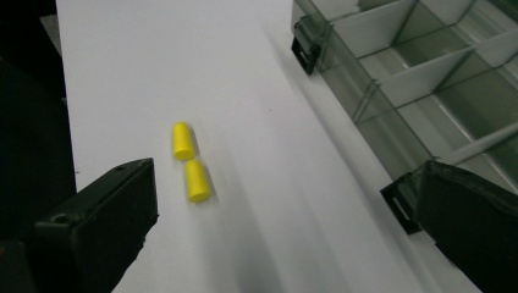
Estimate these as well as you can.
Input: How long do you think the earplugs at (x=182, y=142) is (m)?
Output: 0.025 m
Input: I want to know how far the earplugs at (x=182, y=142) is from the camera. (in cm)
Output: 16.1 cm
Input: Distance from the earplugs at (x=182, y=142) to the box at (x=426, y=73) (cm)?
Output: 14.9 cm
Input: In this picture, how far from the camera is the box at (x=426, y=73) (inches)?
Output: 6.0 in
